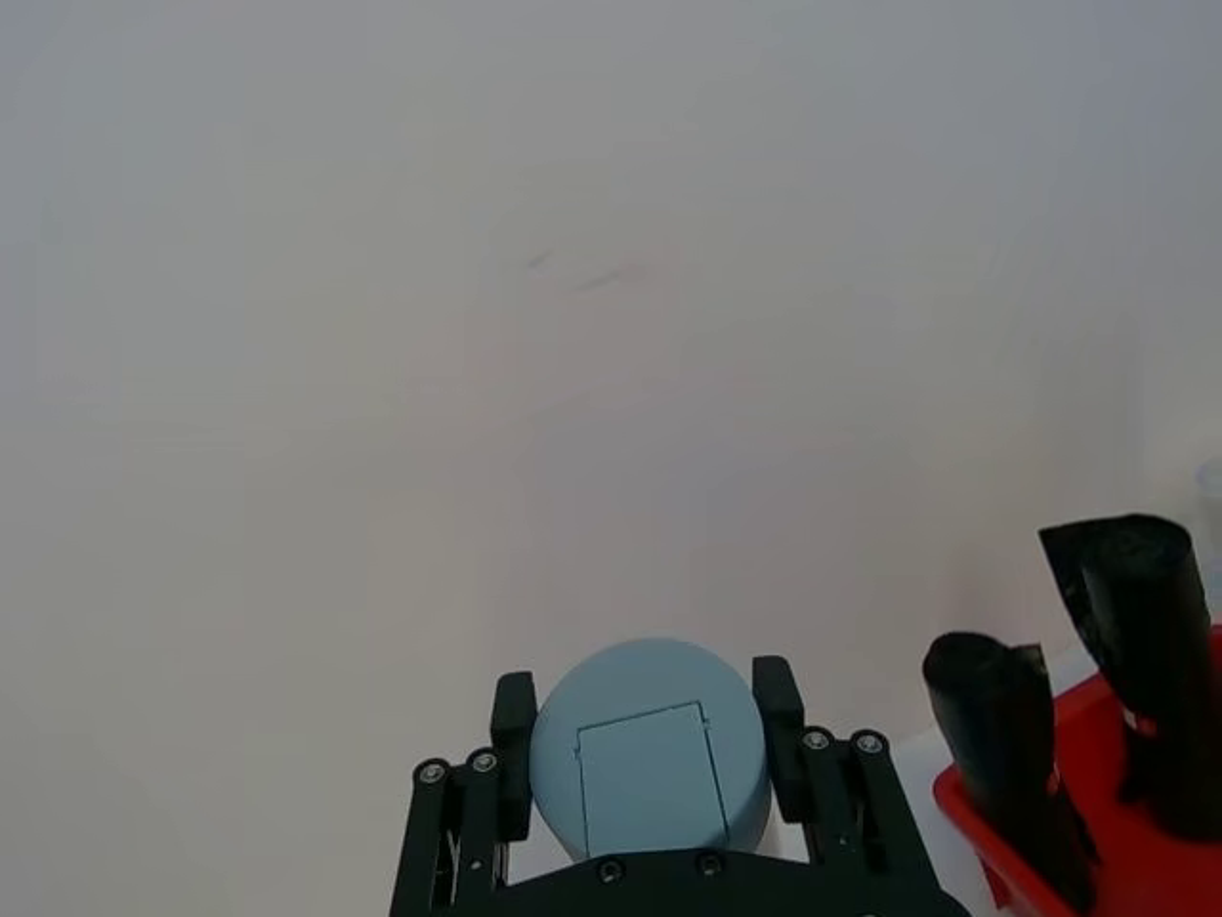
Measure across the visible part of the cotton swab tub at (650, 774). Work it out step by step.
True span ≈ 5.1 cm
Edges: (532, 754), (764, 741)
Apparent span = sqrt((764 - 532)^2 + (754 - 741)^2) = 232 px
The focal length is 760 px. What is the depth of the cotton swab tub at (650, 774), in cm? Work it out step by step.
Distance from the camera = focal length * true span / apparent span = 760 * 5.1 / 232 = 16.7 cm
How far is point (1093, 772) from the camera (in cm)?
38.5
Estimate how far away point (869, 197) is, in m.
0.396
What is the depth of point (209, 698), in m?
0.384
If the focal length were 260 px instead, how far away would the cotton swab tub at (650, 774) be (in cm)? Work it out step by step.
Distance from the camera = focal length * true span / apparent span = 260 * 5.1 / 232 = 5.7 cm
